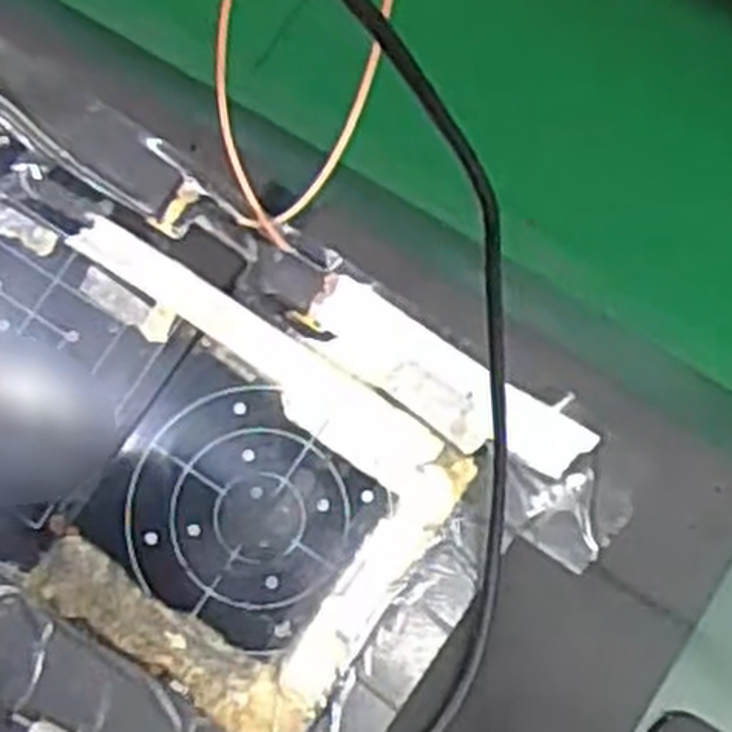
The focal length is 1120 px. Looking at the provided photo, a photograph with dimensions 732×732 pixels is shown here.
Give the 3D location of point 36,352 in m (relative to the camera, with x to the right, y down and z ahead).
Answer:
(-0.115, -0.005, 0.386)

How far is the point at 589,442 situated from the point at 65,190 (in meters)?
0.203

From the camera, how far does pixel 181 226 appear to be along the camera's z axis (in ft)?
1.284

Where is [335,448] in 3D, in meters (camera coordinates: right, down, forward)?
(-0.011, 0.028, 0.385)

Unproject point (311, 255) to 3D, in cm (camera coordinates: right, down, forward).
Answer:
(-1.9, -3.9, 39.4)

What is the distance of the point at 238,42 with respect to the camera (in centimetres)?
44.0

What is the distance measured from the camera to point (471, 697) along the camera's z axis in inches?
14.74

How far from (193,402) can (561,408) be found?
0.126m

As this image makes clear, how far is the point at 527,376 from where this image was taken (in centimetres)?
38.9

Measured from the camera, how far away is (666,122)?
0.438m

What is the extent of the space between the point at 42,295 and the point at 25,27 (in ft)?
0.341

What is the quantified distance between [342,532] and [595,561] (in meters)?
0.086

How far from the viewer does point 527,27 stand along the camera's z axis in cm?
43.8

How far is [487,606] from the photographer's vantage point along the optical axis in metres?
0.379

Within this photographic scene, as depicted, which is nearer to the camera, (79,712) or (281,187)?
(79,712)

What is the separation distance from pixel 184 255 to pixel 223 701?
15.2 centimetres

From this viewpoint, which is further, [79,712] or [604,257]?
[604,257]

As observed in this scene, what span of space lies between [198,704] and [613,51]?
288mm

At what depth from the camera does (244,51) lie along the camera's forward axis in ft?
1.455

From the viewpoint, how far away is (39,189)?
39.3 centimetres

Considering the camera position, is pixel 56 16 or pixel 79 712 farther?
pixel 56 16
